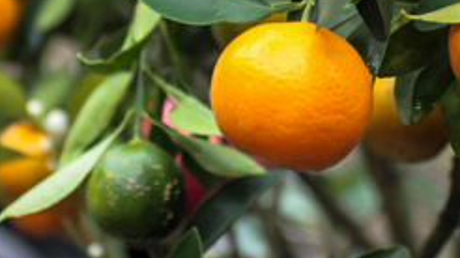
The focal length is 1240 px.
the green unripe fruit at pixel (137,193) rearward offset from the yellow-orange citrus fruit at pixel (292,96):
67 mm.
closest to lens, the spot at pixel (107,197) or the spot at pixel (330,100):
The spot at pixel (330,100).
direct distance the yellow-orange citrus fruit at pixel (292,96)–the spot at pixel (107,197):
101 mm.
viewer distance to the spot at pixel (158,189):
448 mm.
the spot at pixel (137,229) distance to camera:
451 mm.
